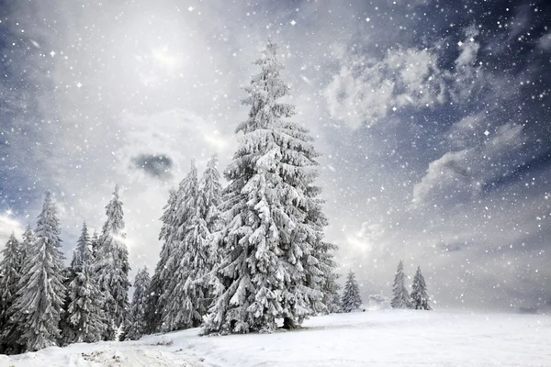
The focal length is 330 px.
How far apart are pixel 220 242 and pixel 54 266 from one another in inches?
816

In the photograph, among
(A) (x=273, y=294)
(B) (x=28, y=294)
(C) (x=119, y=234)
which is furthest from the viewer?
(C) (x=119, y=234)

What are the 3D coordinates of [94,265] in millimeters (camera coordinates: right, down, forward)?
(-18633, 8444, 33625)

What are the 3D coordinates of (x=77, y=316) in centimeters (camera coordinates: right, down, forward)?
(-1726, 1157, 2855)

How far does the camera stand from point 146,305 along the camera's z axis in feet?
103

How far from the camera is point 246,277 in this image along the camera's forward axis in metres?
14.7

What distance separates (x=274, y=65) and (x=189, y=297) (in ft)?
59.4

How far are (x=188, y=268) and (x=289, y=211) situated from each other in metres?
13.3

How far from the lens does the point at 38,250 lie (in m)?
27.6

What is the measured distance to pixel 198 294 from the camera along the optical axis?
25.6m

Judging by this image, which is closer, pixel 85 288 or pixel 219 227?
pixel 219 227

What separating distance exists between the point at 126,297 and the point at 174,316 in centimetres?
1313

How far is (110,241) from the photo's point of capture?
34.5 m

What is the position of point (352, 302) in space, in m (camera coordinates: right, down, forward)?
(13.10, 20.31, 55.91)

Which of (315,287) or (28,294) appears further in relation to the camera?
(28,294)

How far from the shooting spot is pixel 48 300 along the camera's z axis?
26.3 meters

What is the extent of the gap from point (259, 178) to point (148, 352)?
27.2ft

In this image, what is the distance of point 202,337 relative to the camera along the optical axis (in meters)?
14.2

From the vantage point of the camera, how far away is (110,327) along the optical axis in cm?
3403

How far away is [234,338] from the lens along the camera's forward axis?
40.4 feet

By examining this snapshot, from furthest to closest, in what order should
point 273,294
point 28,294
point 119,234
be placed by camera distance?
1. point 119,234
2. point 28,294
3. point 273,294

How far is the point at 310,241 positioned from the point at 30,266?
2524 cm

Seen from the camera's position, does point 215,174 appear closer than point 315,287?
No
